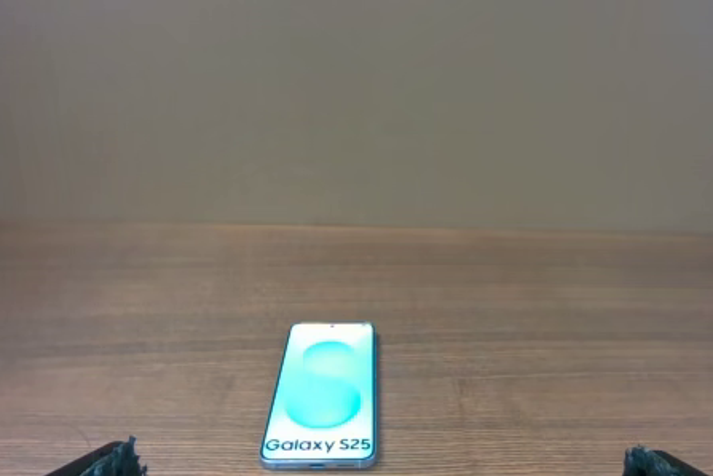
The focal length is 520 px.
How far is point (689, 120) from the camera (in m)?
0.577
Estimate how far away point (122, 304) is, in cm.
45.2
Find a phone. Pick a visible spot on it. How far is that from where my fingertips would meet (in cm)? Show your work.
Where the fingertips would meet: pixel (387, 472), depth ≈ 9.5 cm
Phone: pixel (323, 414), depth ≈ 33.6 cm
Forward = object depth - fingertip depth = 33.6 - 9.5 = 24.1 cm
Right of the fingertips ≈ -4.4 cm
Down from the fingertips ≈ 4.8 cm
Distance = √(forward² + right² + down²) = √(24.1² + (-4.4)² + 4.8²) = 25.0 cm
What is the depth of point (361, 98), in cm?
55.0
